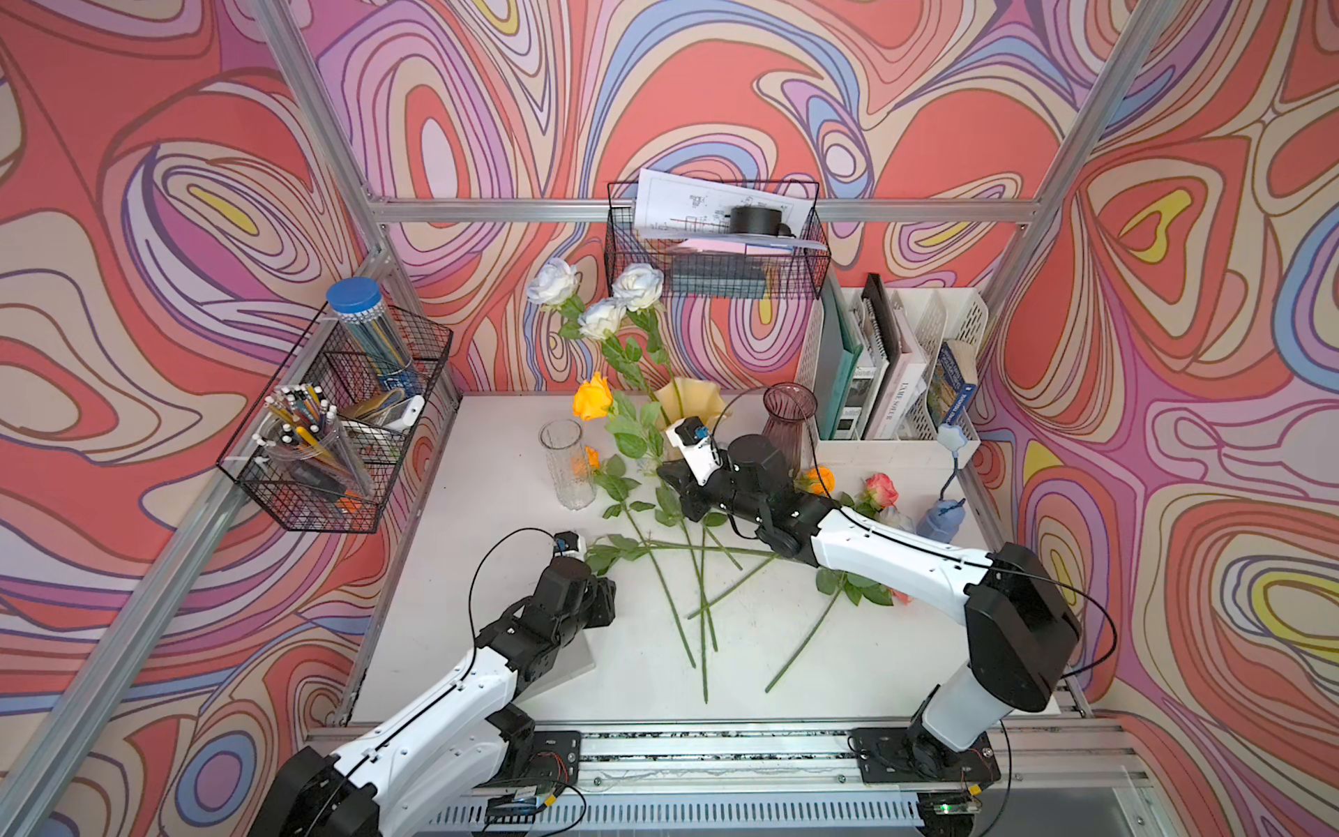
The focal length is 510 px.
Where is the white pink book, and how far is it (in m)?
(908, 367), 0.893 m
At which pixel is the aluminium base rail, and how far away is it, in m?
(655, 783), 0.735 m
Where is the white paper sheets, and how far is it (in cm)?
(670, 206), 87.1 cm
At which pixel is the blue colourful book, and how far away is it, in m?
(953, 385), 1.018 m
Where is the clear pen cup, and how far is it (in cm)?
(299, 429), 57.6 cm
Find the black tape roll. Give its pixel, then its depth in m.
(768, 220), 0.837 m
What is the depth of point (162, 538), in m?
0.561
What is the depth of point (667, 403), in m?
0.930
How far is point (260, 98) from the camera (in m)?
0.695
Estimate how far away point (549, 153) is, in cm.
86.3
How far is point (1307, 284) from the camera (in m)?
0.538
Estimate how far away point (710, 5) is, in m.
0.724
